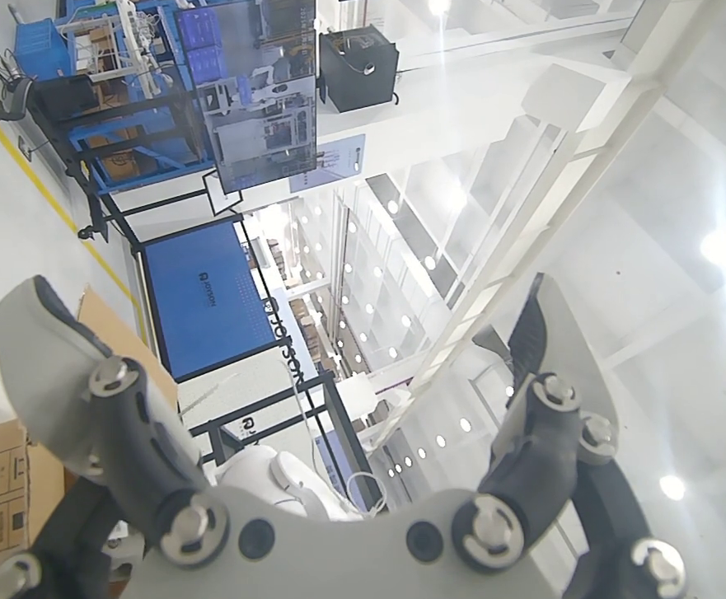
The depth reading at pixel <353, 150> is 3.8 m.
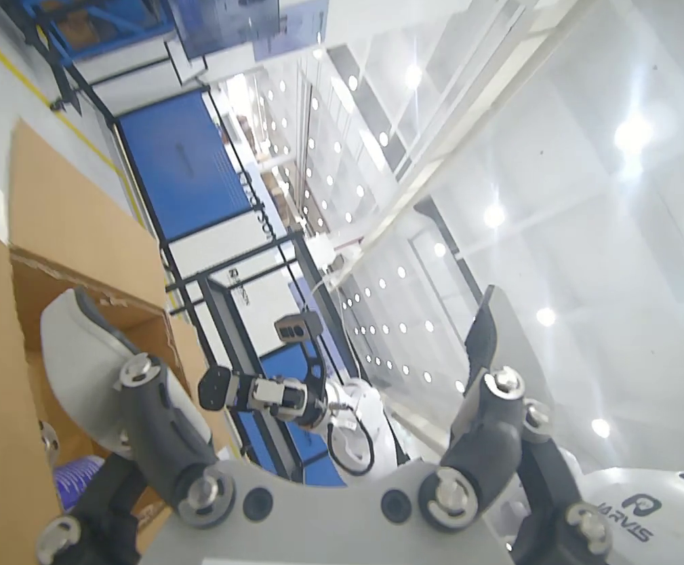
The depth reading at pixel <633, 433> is 4.0 m.
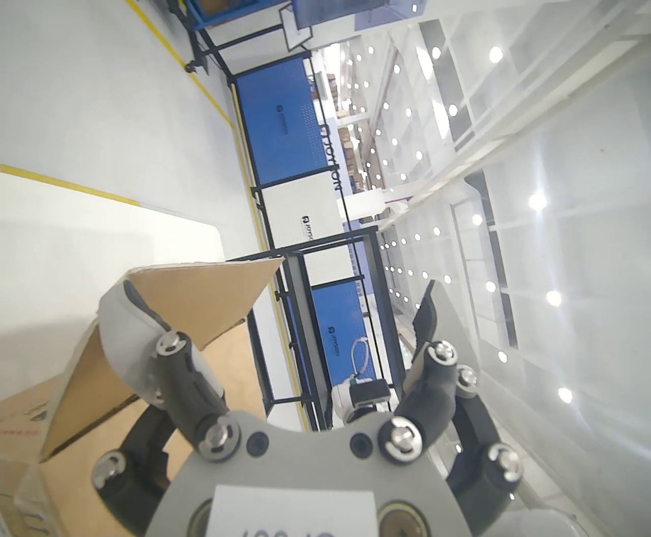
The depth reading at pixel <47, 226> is 0.3 m.
